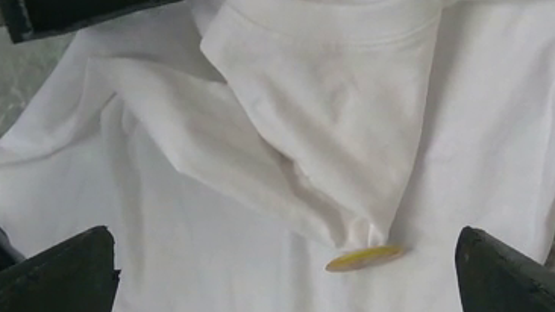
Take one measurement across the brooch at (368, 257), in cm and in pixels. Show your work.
Real size: about 4.4 cm
Opposite edges: (326, 268), (405, 248)
Size in pixels = sqrt((405 - 326)^2 + (268 - 248)^2) = 81 px
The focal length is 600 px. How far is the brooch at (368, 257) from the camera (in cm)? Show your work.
Depth = focal length * real size / size in pixels = 600 * 4.4 / 81 = 32.6 cm
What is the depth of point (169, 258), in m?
0.431
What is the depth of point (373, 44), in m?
0.289
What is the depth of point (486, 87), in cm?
29.5
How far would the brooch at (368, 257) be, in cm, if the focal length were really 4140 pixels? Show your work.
Depth = focal length * real size / size in pixels = 4140 * 4.4 / 81 = 224.9 cm
